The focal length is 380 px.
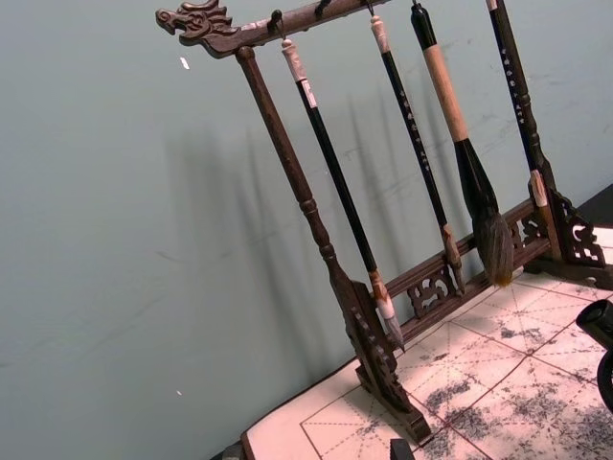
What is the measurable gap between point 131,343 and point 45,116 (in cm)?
21.0

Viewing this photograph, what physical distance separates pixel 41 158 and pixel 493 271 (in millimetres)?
376

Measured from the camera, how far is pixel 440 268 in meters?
0.31

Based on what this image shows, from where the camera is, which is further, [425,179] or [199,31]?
[425,179]

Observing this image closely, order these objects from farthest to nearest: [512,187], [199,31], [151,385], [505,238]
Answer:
1. [512,187]
2. [151,385]
3. [505,238]
4. [199,31]

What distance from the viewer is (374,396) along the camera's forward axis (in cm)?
31.6

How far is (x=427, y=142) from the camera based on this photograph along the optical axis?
404 mm

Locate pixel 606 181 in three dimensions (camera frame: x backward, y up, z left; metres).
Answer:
(-0.507, 0.069, -0.409)

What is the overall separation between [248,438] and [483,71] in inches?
17.52

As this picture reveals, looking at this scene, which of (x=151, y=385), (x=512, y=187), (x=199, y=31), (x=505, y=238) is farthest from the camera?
(x=512, y=187)

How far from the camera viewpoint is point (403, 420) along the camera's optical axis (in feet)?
0.89

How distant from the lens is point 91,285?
343 millimetres

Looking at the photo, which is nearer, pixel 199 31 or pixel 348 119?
pixel 199 31

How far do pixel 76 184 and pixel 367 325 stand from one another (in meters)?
0.27

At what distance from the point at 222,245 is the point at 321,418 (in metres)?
0.18

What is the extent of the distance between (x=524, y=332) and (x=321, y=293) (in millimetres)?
187

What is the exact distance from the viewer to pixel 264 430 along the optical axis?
0.33 metres

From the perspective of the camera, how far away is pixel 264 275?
0.38 metres

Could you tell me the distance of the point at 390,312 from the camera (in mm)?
279

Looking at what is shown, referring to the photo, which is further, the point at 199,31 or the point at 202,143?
the point at 202,143

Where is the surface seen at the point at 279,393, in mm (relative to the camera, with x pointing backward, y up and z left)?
(-392, -168, 28)

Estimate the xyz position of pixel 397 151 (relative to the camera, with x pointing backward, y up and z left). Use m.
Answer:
(-0.399, 0.085, -0.098)

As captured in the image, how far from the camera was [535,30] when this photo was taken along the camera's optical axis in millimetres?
416
